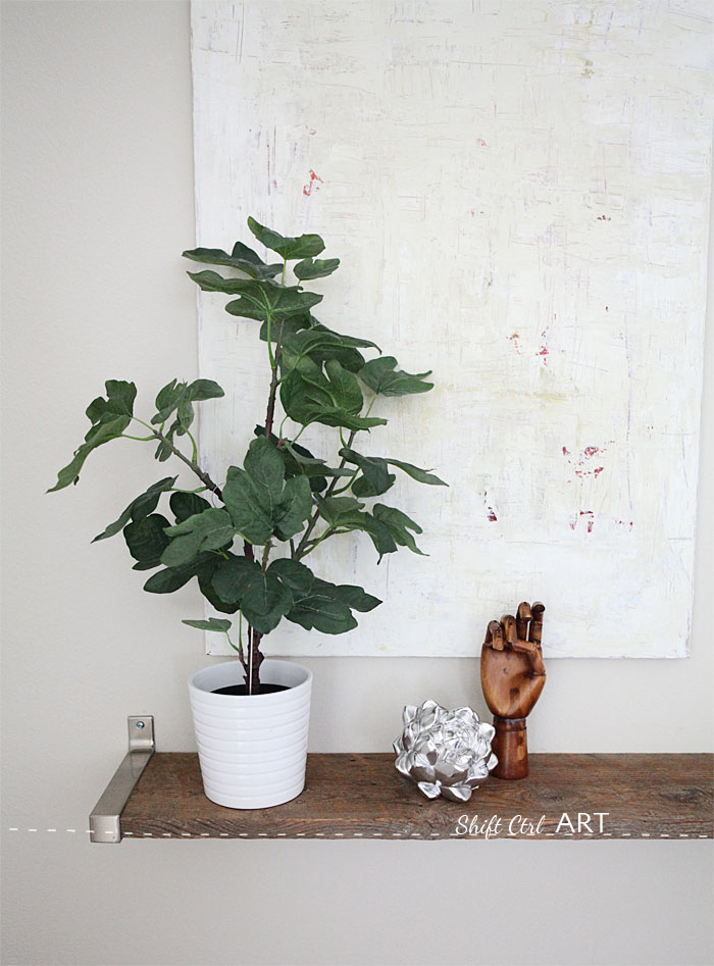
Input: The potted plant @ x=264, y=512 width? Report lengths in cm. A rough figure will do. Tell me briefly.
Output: About 38 centimeters.
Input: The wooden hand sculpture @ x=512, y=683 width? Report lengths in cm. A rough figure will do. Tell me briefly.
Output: About 7 centimeters.
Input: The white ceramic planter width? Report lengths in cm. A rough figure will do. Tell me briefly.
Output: About 11 centimeters.
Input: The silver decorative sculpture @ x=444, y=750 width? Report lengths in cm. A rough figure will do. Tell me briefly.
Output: About 11 centimeters.
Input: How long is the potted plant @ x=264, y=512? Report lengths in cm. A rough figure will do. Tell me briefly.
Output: I'd guess 58 centimeters.
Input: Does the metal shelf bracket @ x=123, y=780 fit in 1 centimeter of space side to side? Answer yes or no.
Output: No
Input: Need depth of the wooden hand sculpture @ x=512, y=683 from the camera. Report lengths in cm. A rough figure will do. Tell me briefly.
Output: I'd say 129 centimeters.
